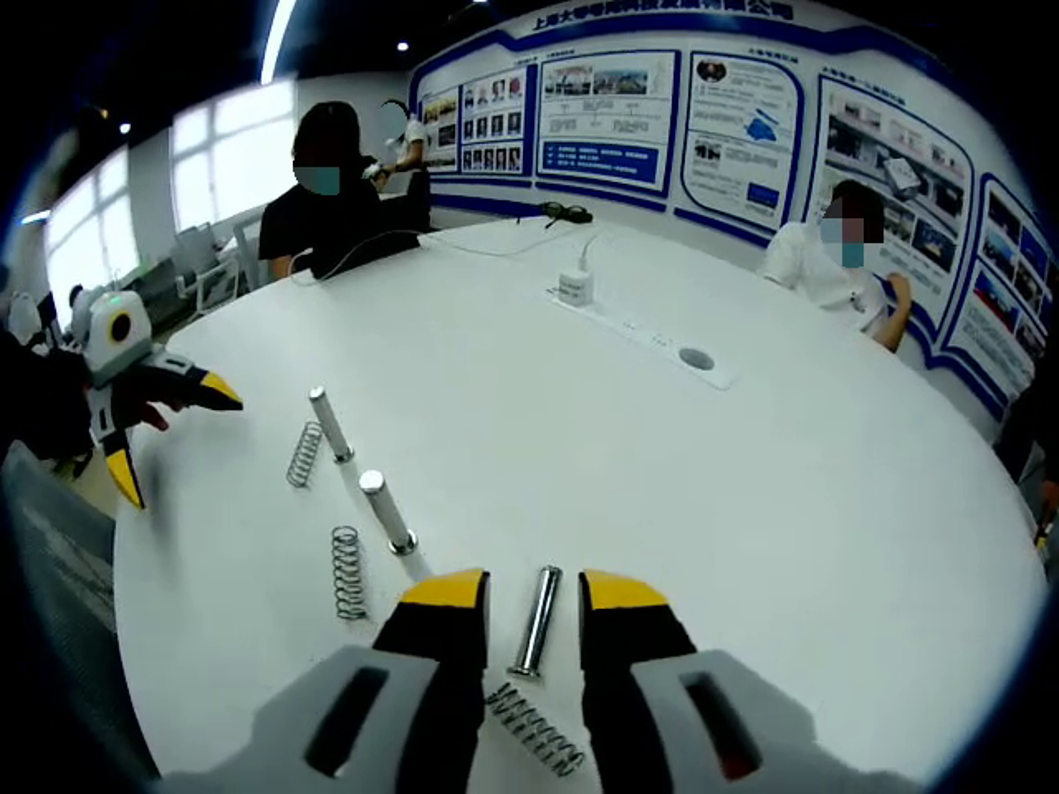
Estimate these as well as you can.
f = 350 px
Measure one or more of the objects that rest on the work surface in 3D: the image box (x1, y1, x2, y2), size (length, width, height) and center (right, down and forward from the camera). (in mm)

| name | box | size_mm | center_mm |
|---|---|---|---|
| metal pin | [359, 470, 419, 556] | [12, 11, 58] | [-67, 59, 152] |

